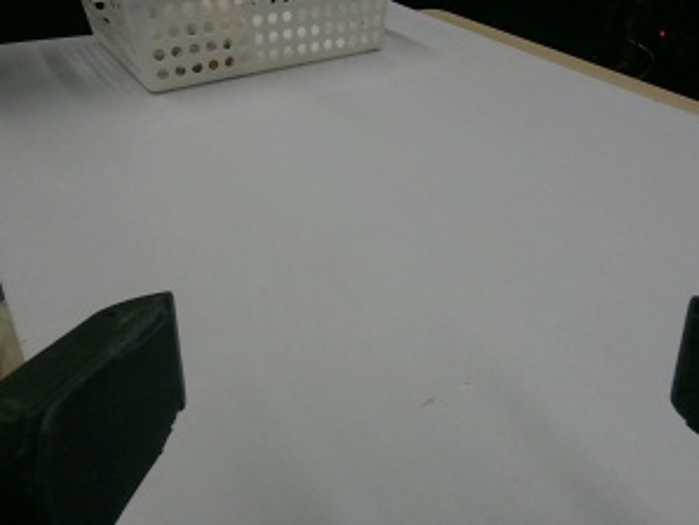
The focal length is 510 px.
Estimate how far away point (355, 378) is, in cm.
20.7
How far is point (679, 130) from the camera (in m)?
0.409
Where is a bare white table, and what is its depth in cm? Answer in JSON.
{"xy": [451, 235], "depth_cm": 28.4}
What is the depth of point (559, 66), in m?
0.512
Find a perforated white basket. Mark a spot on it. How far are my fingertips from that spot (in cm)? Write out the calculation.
Where the fingertips would meet: at (423, 320), depth ≈ 11.2 cm
Perforated white basket: at (240, 36), depth ≈ 41.5 cm
Forward = object depth − fingertip depth = 41.5 − 11.2 = 30.3 cm
Right of the fingertips ≈ -12.5 cm
Down from the fingertips ≈ -21.1 cm
Total distance = √(forward² + right² + down²) = √(30.3² + (-12.5)² + (-21.1)²) = 39.0 cm
